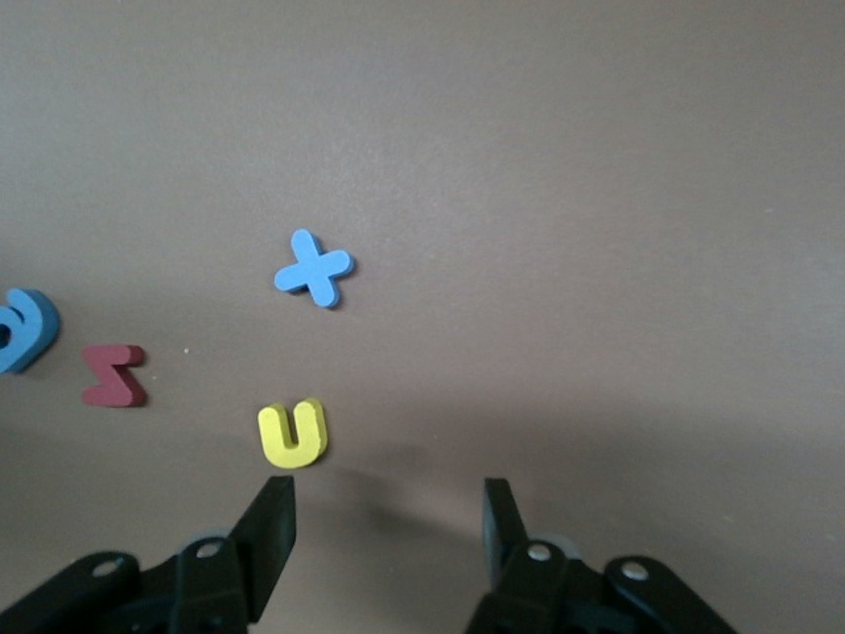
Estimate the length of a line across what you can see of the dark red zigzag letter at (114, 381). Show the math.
Actual size ≈ 2.5 cm
Opposite edges: (114, 345), (114, 407)
Size in the image = 407 - 345 = 62 px
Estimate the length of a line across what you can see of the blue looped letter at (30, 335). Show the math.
Actual size ≈ 3.2 cm
Opposite edges: (30, 289), (30, 365)
Size in the image = 365 - 289 = 76 px
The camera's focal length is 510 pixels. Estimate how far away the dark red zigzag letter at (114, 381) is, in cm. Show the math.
Depth = focal length * actual size / size in the image = 510 * 2.5 / 62 = 20.6 cm
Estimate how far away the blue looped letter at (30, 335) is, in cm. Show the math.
Depth = focal length * actual size / size in the image = 510 * 3.2 / 76 = 21.5 cm
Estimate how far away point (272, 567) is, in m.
0.136
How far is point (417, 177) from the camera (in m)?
0.194
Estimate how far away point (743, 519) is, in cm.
18.2
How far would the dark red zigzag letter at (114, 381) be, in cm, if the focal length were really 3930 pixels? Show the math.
Depth = focal length * actual size / size in the image = 3930 * 2.5 / 62 = 158.5 cm
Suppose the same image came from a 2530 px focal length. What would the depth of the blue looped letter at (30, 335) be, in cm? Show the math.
Depth = focal length * actual size / size in the image = 2530 * 3.2 / 76 = 106.5 cm
